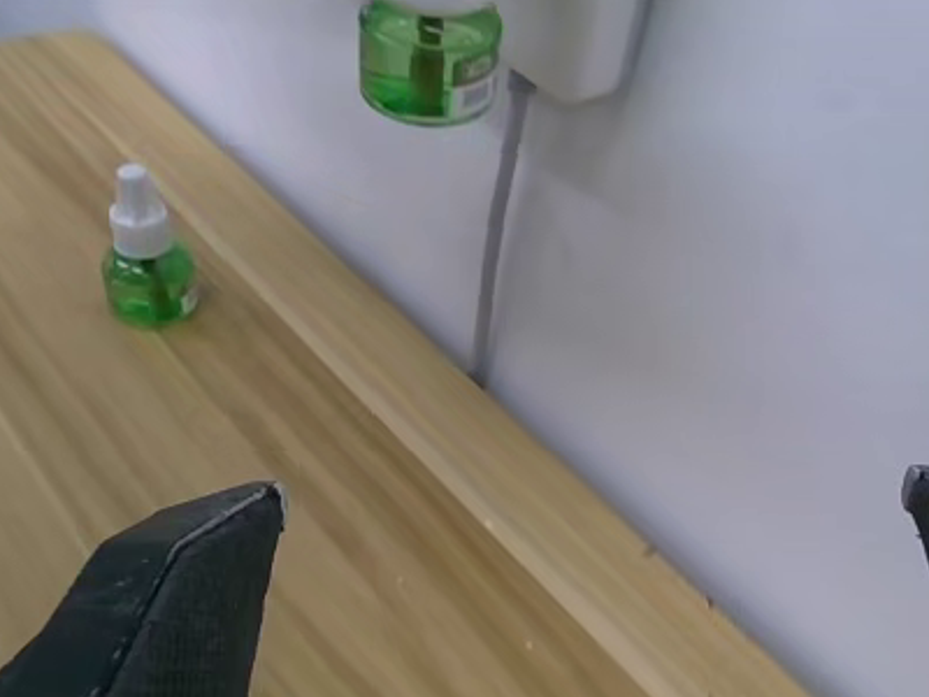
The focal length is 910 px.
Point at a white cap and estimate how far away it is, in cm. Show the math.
Position in the image: (138, 214)
Edges: (130, 163), (146, 259)
Apparent size = sqrt((146 - 130)**2 + (259 - 163)**2) = 97 px
Physical size ~ 4.3 cm
Depth = focal length * physical size / apparent size = 910 * 4.3 / 97 = 40.3 cm
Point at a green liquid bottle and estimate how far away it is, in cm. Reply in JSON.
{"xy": [147, 268], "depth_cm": 42.5}
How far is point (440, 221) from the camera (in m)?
0.443
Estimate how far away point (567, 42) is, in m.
0.287
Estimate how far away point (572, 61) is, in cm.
28.8
